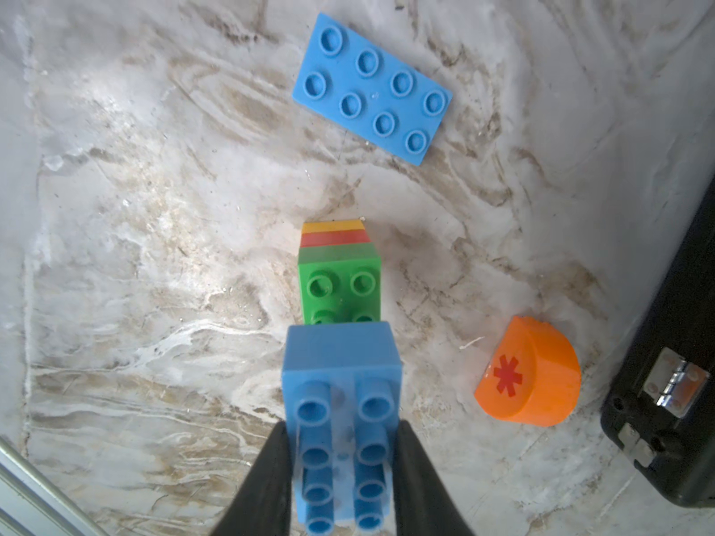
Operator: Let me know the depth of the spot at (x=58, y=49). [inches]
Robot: 5
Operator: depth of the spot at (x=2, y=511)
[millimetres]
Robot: 207
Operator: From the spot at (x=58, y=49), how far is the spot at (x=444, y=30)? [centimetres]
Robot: 17
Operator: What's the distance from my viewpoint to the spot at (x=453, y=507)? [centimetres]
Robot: 6
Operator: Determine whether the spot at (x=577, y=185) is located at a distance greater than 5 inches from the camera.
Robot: Yes.
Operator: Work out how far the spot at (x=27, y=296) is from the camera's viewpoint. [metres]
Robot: 0.16
